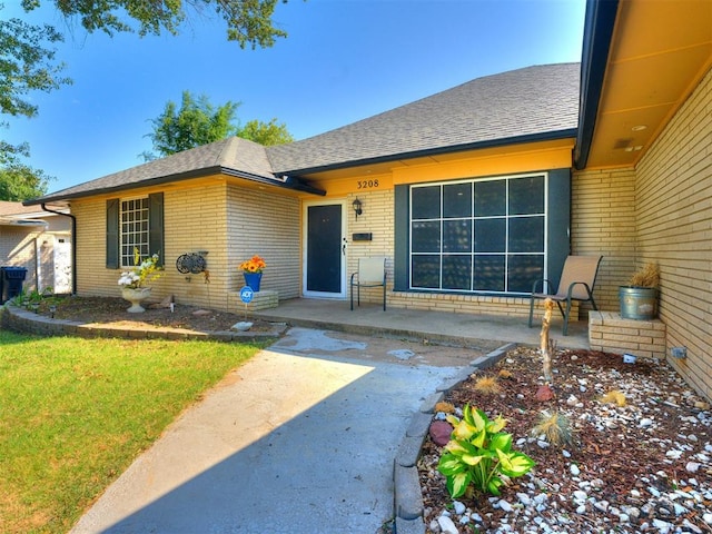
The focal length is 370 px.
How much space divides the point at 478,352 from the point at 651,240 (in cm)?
239

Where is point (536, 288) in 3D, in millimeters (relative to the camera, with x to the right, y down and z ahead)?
(2733, 328, 5664)

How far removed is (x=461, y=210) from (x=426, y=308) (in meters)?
1.72

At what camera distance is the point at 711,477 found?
5.78 feet

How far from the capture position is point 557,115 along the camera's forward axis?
5438 millimetres

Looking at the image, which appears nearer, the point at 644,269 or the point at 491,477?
the point at 491,477

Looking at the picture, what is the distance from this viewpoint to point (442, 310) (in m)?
6.11

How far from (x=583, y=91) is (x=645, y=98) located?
606 mm

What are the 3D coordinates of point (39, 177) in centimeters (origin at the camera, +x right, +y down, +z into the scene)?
(-2077, -588, 2459)

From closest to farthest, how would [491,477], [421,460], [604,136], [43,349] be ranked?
[491,477] < [421,460] < [604,136] < [43,349]

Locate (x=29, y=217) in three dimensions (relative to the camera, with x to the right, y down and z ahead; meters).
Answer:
(-10.94, -1.66, 12.55)

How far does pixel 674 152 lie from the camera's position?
3379 millimetres

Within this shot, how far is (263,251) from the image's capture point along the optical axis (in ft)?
23.8

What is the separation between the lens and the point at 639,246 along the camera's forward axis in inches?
200

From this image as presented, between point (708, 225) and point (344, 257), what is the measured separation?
5.68m

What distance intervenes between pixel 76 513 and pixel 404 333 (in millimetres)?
3585

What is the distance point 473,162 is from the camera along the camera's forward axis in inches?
235

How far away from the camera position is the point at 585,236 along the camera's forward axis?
553 centimetres

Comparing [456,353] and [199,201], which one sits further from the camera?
[199,201]

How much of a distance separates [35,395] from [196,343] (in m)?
1.71

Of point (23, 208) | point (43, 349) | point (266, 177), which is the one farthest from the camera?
point (23, 208)

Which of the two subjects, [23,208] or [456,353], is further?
[23,208]

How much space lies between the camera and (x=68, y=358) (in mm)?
4344
